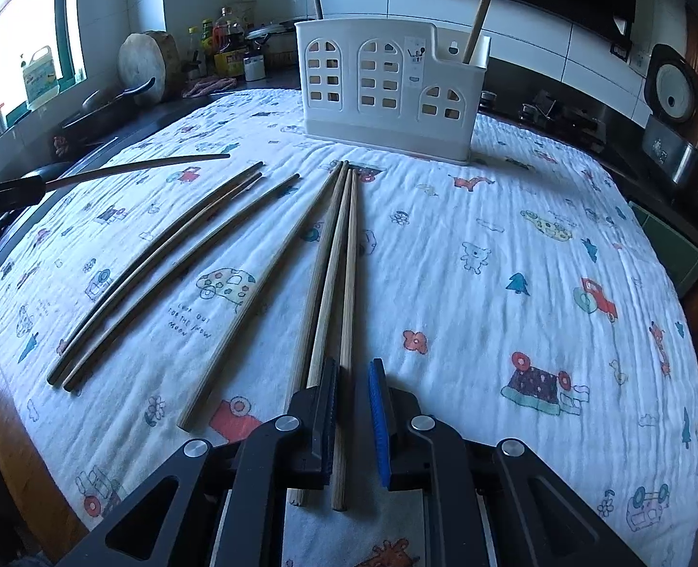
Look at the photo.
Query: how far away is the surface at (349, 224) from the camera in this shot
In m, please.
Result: 0.192
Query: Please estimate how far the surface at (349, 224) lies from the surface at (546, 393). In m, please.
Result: 0.155
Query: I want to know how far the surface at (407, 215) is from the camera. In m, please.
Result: 0.204
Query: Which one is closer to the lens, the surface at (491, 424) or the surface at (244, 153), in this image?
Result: surface at (491, 424)
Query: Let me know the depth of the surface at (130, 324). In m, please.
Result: 0.142
